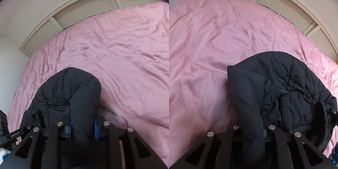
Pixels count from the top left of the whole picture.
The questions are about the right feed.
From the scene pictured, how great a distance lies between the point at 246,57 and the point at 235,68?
8.0 cm

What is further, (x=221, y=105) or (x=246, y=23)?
(x=246, y=23)

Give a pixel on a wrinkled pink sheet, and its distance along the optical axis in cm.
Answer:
(204, 57), 13.1 cm

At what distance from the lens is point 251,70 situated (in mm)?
128

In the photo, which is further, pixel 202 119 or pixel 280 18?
pixel 280 18

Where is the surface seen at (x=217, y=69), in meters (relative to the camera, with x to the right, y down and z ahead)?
(-0.062, -0.027, 0.135)

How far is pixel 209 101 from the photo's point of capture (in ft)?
0.359

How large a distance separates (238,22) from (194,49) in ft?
0.609

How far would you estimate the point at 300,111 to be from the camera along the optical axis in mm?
150

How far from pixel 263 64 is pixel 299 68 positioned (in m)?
0.095

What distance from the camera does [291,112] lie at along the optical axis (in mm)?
147

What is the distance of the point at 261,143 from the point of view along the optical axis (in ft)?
0.195

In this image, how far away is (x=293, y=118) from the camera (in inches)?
5.67

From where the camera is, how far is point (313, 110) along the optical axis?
0.166 meters

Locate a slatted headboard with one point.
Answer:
(293, 12)

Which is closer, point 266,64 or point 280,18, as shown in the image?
point 266,64

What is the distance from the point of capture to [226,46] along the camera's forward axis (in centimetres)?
16.3

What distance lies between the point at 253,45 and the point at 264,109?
163 mm

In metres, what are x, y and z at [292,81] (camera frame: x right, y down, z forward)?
(0.083, -0.008, 0.169)

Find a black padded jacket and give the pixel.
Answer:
[279,89]
